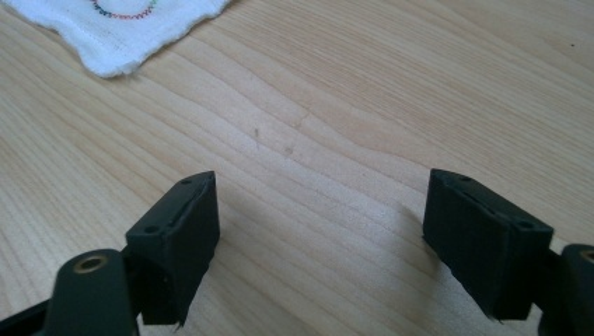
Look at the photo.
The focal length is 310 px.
I'd like the distance from the camera to the cloth at (119, 27). Use cm. -> 15.6cm
Is the spot at (243, 170) at a shallower depth than the spot at (443, 34)? -> yes
If you stretched a string from the spot at (443, 34) straight to the cloth at (119, 27), how long would it be, in cm? -> 16.8cm
